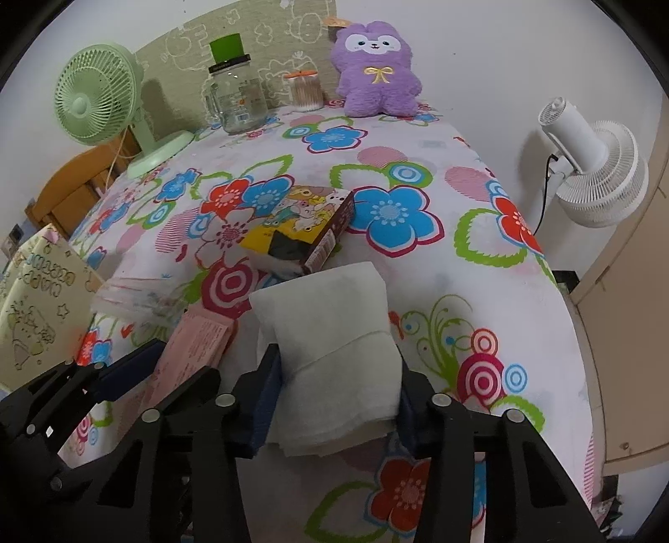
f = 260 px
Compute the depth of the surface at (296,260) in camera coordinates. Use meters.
The surface at (296,260) sits about 0.145 meters away.
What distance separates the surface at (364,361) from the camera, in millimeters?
Estimated at 92 millimeters.
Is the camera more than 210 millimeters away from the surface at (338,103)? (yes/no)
yes
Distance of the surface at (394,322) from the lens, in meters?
0.139 meters or so.
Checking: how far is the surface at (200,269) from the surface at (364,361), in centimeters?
~15.2 centimeters
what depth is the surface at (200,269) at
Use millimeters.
Roughly 183 millimeters from the viewpoint.
